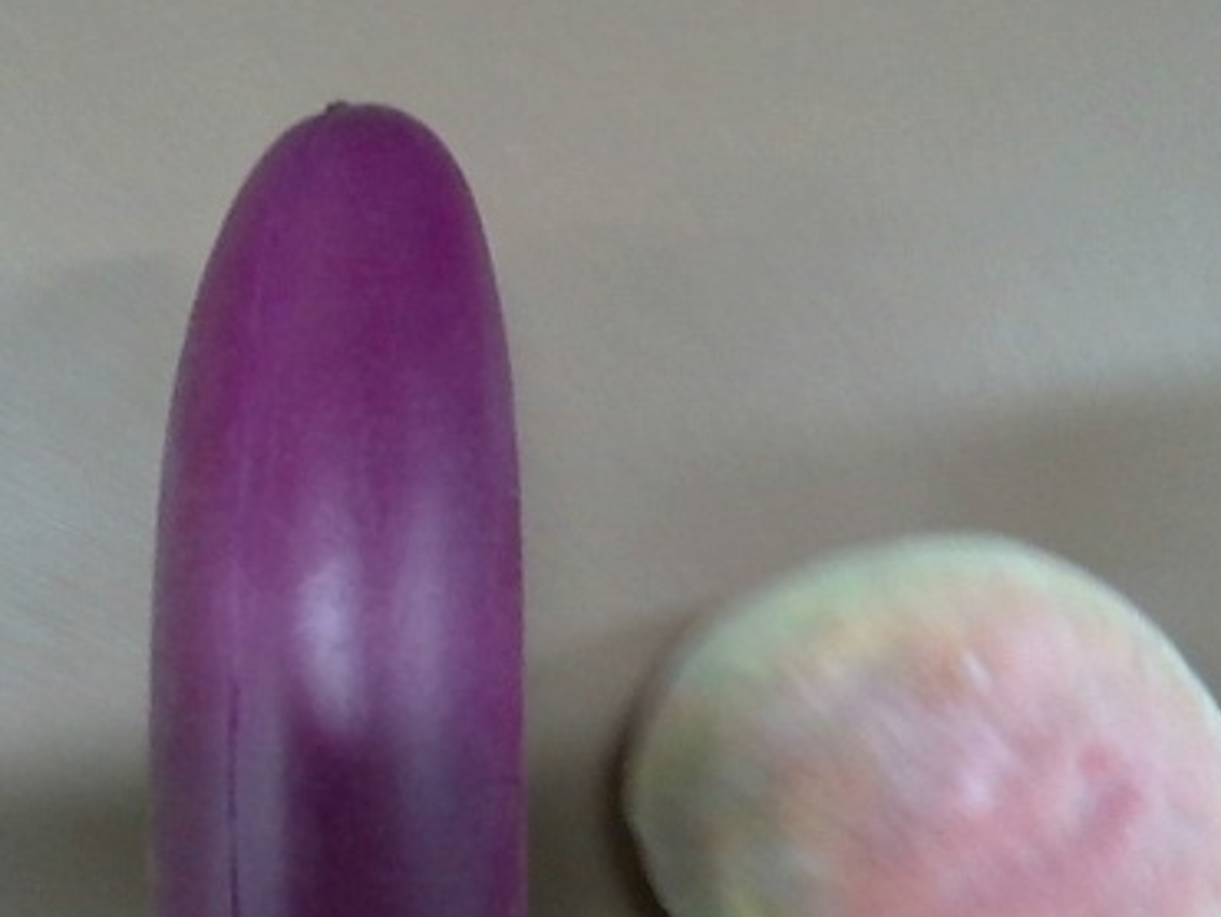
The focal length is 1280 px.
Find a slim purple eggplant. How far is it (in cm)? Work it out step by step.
Pixel: (338, 631)
Endpoints: (153, 757), (519, 757)
Size in the image = 519 - 153 = 366 px
Actual size ~ 3.3 cm
Depth = focal length * actual size / size in the image = 1280 * 3.3 / 366 = 11.5 cm
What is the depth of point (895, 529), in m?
0.20
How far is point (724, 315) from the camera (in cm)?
19.5
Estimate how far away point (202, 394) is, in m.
0.11
